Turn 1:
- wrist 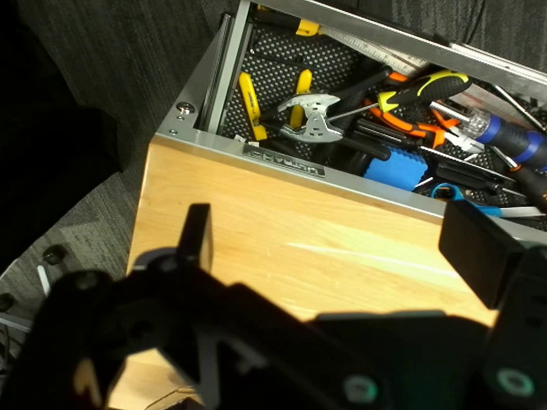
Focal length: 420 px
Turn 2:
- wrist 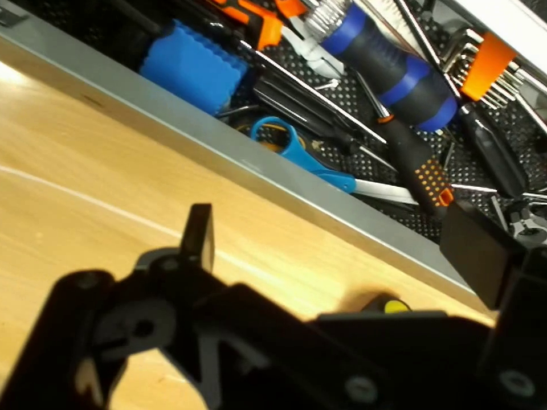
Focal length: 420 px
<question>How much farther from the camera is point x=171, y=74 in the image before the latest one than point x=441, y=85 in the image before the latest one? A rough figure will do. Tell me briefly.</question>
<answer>Looks like 75 cm.</answer>
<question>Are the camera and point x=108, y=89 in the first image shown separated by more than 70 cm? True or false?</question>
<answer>true</answer>
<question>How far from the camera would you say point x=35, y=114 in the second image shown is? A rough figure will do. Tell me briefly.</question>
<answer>Maybe 26 cm.</answer>
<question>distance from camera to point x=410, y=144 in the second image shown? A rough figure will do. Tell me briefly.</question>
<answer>I'd estimate 40 cm.</answer>
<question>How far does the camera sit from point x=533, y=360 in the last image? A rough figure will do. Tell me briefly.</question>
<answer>That's 7 cm.</answer>
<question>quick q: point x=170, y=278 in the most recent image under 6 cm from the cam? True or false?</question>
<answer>false</answer>
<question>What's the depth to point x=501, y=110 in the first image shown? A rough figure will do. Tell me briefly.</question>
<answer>Approximately 51 cm.</answer>
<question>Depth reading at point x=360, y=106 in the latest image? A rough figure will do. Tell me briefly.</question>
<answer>The camera is 39 cm from point x=360, y=106 in the latest image.</answer>
